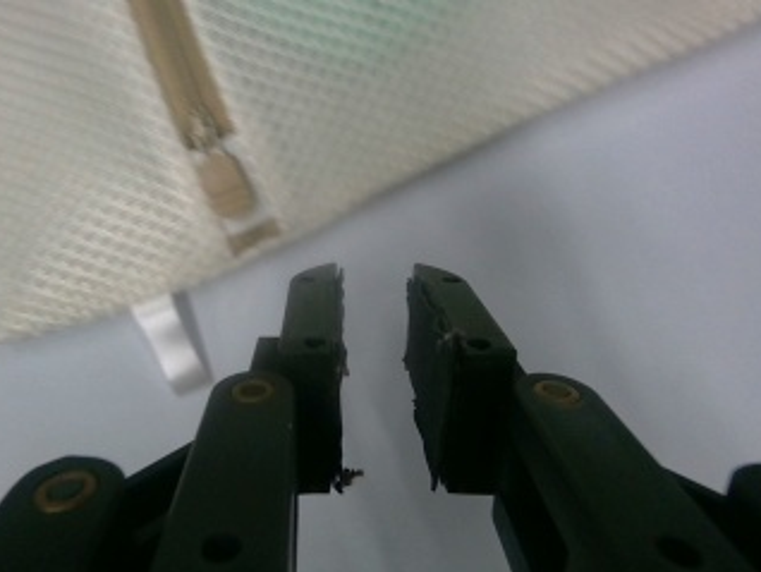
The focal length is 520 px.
Looking at the picture, what's the actual width of the small white tag near (156, 314)? Answer in centimetres. Digits only.
1.1
I need the length of the small white tag near (156, 314). Answer in centimetres. Digits only.
2.7
